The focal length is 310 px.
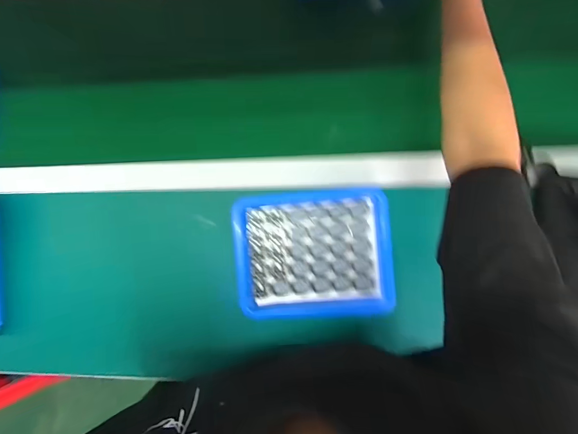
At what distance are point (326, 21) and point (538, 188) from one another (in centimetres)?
41.7

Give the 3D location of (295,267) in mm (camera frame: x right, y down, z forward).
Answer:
(9, 75, 448)

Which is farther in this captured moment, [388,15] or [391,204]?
[388,15]

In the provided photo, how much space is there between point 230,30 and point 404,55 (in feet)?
0.988

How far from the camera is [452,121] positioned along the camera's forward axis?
0.342 m

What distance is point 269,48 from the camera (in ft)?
1.839

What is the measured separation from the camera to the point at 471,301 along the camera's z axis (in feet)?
0.821

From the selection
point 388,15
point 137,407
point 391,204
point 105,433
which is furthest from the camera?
point 388,15

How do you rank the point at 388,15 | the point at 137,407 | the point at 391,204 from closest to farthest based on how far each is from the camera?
1. the point at 137,407
2. the point at 391,204
3. the point at 388,15

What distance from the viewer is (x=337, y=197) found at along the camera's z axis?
17.78 inches

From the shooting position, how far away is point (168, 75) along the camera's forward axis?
537 mm

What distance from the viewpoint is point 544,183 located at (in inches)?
16.15

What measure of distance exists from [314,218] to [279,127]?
0.845 ft

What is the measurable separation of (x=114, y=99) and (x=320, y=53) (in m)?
0.360

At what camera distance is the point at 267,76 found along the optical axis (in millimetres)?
583

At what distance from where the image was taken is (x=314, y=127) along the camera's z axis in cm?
60.6

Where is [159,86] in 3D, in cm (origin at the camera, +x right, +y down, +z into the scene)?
(-22.8, -22.8, 53.5)

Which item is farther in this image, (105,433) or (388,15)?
(388,15)

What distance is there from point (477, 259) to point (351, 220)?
0.201 m

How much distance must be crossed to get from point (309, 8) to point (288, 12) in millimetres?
36

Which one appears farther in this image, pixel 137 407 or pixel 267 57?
pixel 267 57

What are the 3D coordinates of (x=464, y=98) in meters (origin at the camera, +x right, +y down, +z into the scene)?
(0.191, -0.130, 0.333)

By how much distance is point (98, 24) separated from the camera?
17.75 inches
